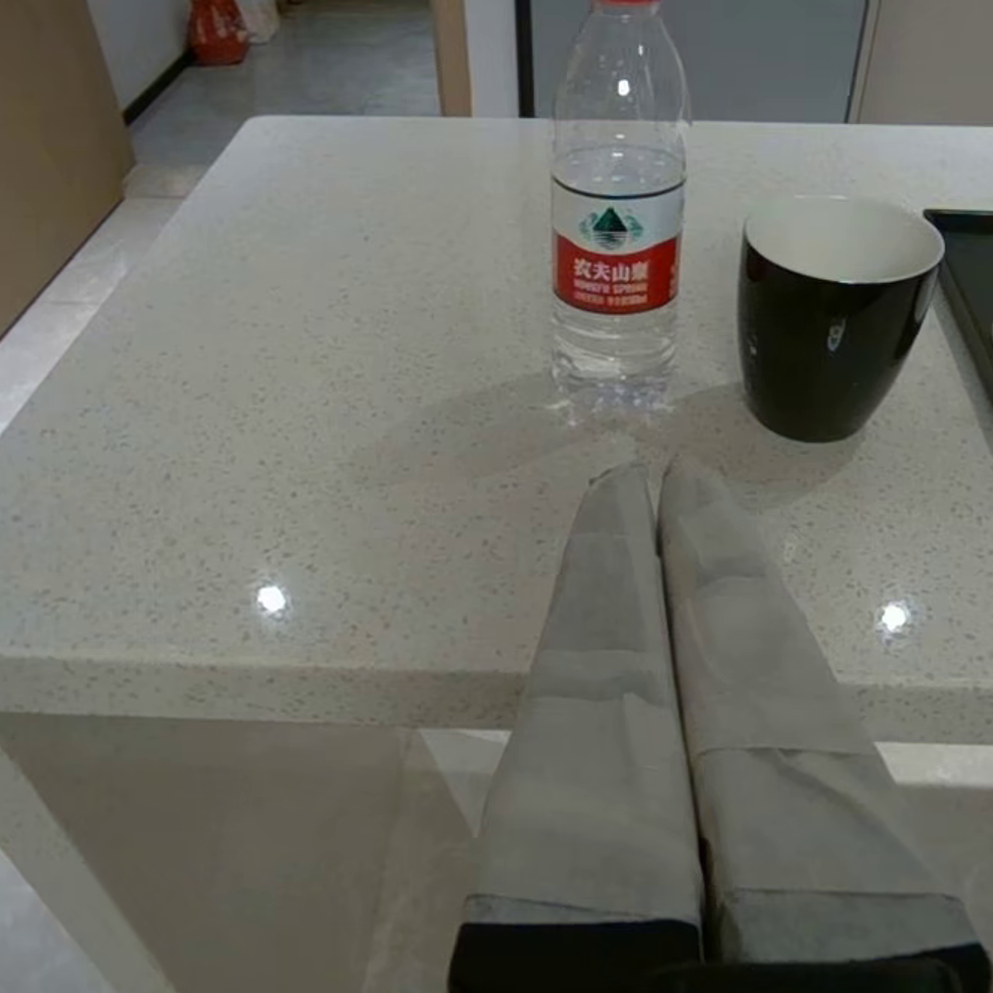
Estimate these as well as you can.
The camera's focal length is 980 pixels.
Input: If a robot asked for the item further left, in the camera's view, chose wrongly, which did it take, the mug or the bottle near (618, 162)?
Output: the mug
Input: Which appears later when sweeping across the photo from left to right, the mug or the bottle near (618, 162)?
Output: the mug
